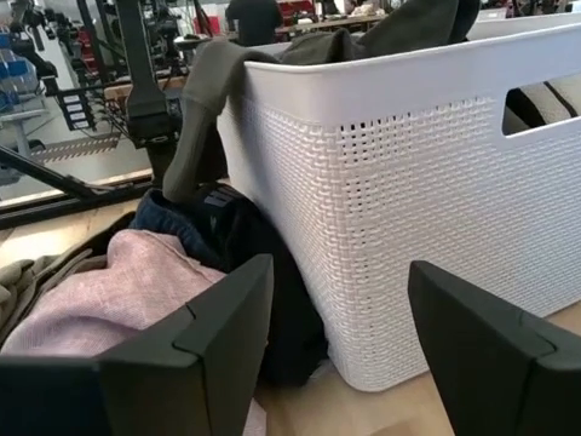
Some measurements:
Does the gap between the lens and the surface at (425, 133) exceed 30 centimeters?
no
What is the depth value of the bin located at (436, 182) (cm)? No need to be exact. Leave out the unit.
18
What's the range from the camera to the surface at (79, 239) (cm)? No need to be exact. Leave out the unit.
59
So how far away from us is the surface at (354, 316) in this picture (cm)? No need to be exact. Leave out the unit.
21
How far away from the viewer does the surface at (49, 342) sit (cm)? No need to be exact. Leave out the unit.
21
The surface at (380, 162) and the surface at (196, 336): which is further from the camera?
surface at (380, 162)
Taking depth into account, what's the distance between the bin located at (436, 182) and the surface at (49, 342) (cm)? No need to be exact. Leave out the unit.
21
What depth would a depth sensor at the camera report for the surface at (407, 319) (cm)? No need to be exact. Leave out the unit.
22
